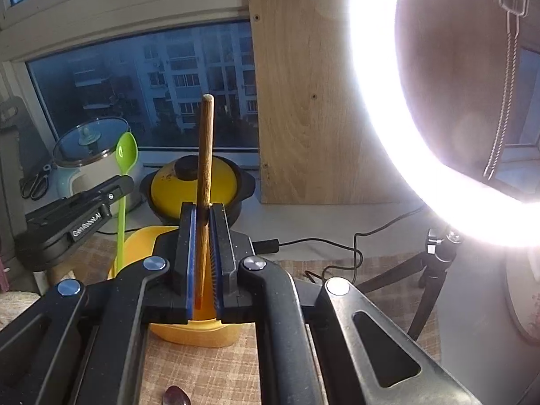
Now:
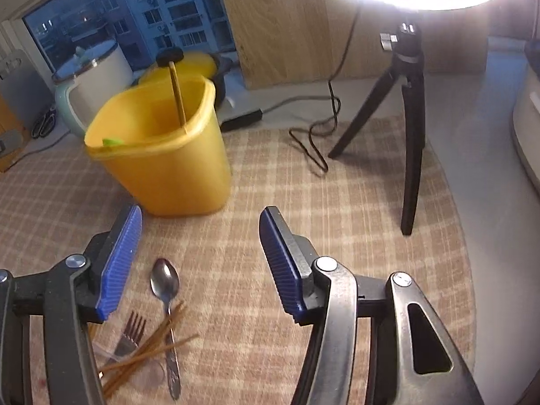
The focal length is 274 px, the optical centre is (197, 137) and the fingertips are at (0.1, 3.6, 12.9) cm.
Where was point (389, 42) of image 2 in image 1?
[434, 244]
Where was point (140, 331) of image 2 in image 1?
out of view
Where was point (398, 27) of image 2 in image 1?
[445, 233]
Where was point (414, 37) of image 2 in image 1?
[455, 245]
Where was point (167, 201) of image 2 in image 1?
[178, 330]
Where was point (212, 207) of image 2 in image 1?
[225, 343]
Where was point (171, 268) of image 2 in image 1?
[183, 394]
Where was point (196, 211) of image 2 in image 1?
[208, 342]
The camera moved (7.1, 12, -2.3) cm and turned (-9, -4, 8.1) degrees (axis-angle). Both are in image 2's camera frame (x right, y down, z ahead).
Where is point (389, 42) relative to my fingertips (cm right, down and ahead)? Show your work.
Match in image 1: (434, 244)
Lens distortion: too large to triangulate
Estimated depth ~ 18.0 cm
Right of the camera ~ 16.2 cm
Down from the camera ~ -8.1 cm
From the fingertips = (right, down, depth) - fingertips = (16.2, -8.1, 18.0) - (0.1, 3.6, 12.9) = (16.1, -11.7, 5.1) cm
Between the fingers? no
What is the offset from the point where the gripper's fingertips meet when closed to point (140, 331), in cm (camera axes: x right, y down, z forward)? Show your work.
Match in image 1: out of view, so can't triangulate
Estimated depth ~ 24.0 cm
Right of the camera ~ -6.2 cm
Down from the camera ~ 21.2 cm
From the fingertips = (right, down, depth) - fingertips = (-6.2, 21.2, 24.0) - (0.1, 3.6, 12.9) = (-6.3, 17.6, 11.1) cm
Between the fingers? no
